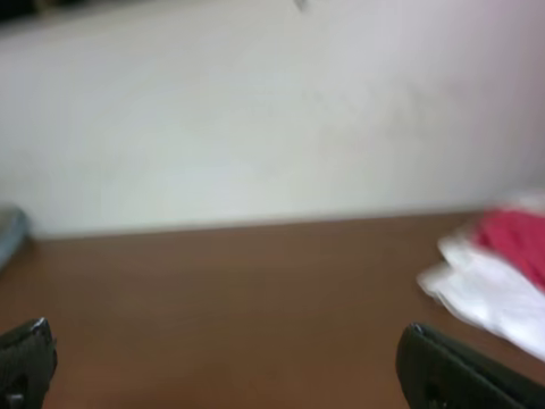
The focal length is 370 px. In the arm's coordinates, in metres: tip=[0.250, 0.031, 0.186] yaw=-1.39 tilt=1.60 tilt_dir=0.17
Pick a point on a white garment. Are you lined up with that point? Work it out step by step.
White garment: at (477, 284)
Spot straight below the gripper: below the picture
Error right in the picture ≈ 0.222 m
Error up in the picture ≈ 0.235 m
Picture right, in the arm's axes = (cos(yaw), sin(yaw)) = (cos(-1.39), sin(-1.39)) = (0.180, -0.984)
Picture up, in the arm's axes = (-sin(yaw), cos(yaw)) = (0.984, 0.180)
Move = error right × picture right + error up × picture up = 0.222 × (0.180, -0.984) + 0.235 × (0.984, 0.180) = (0.271, -0.176) m
Target = tip + move = (0.250, 0.031) + (0.271, -0.176) = (0.521, -0.145) m
Length of the move = √(0.271² + (-0.176)²) = 0.323 m
Lined up (within 0.02 m)? 0.323 ≥ 0.02, so no
